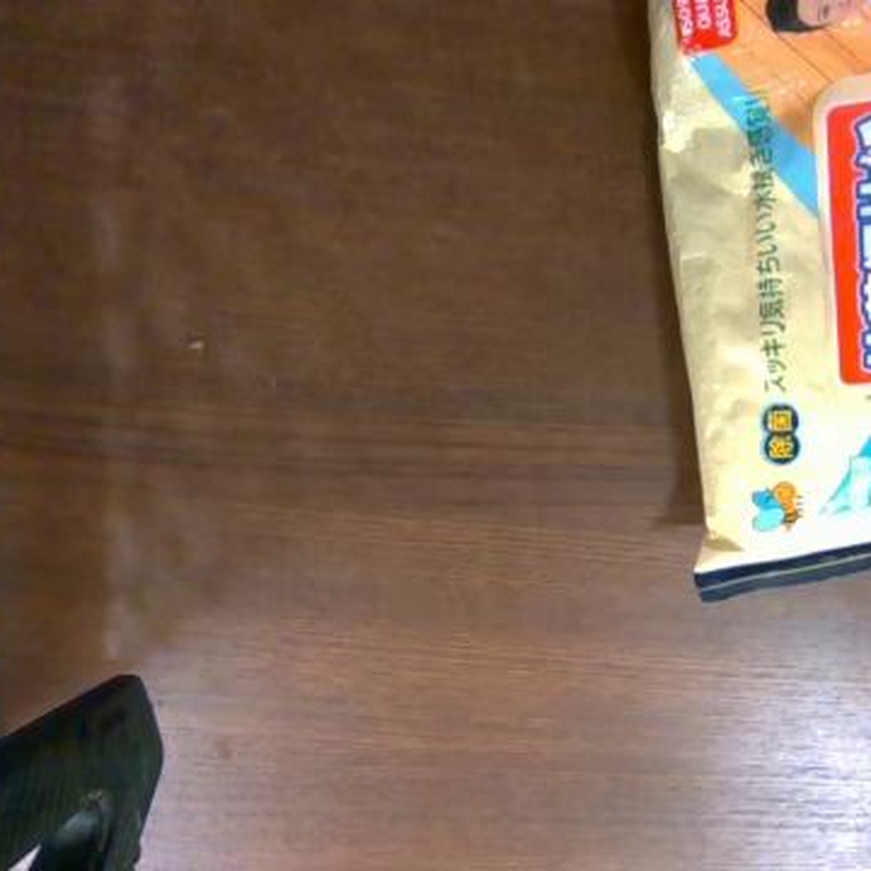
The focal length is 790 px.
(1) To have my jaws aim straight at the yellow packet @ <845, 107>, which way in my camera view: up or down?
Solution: up
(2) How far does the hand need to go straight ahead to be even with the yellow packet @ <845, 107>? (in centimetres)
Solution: 17.9 cm
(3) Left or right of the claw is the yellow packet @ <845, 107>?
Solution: right
